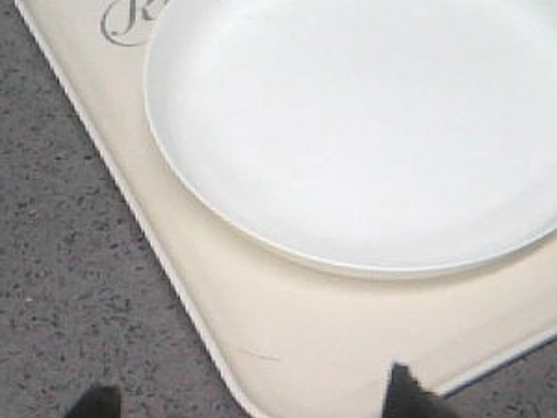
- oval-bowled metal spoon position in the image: not visible
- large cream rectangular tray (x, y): (299, 361)
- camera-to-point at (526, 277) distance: 12 inches
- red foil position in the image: not visible
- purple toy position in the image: not in the image
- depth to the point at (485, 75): 14 inches
